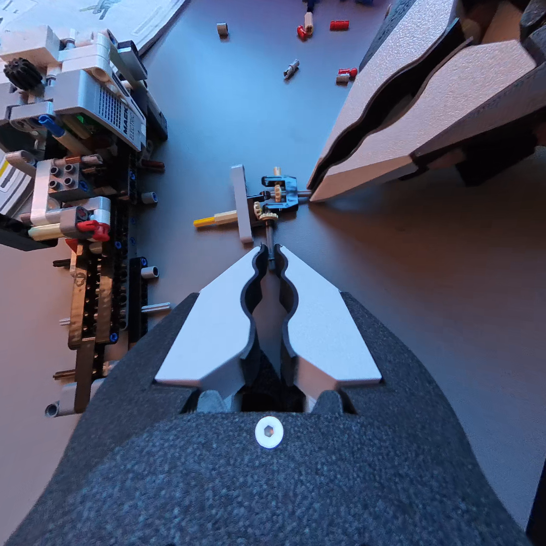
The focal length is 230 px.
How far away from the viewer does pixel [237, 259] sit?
154 mm
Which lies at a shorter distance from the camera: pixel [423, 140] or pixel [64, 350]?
Pixel [423, 140]
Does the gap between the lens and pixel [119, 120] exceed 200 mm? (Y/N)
N
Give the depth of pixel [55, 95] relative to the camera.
113 mm
